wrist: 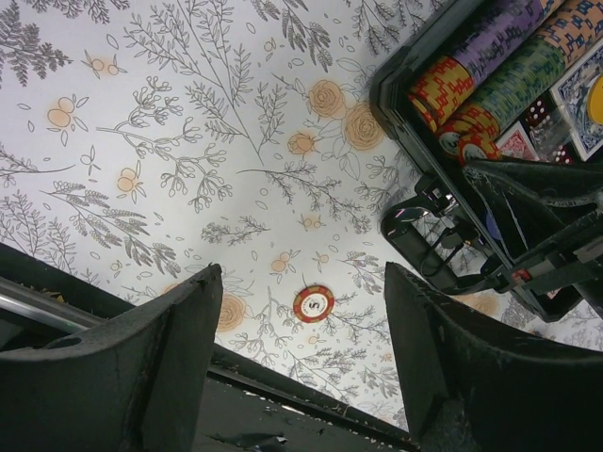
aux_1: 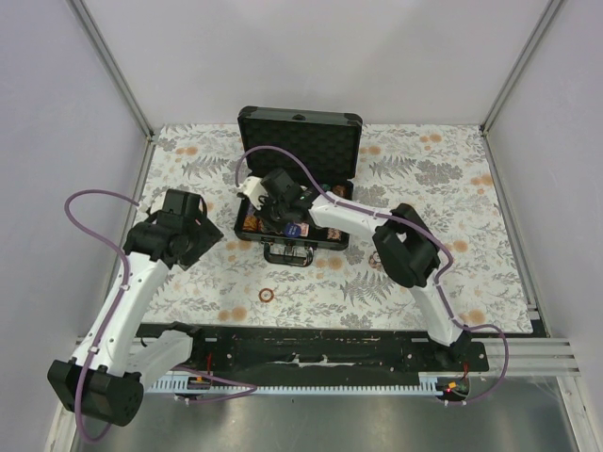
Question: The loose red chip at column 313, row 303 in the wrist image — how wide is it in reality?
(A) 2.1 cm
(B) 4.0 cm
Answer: B

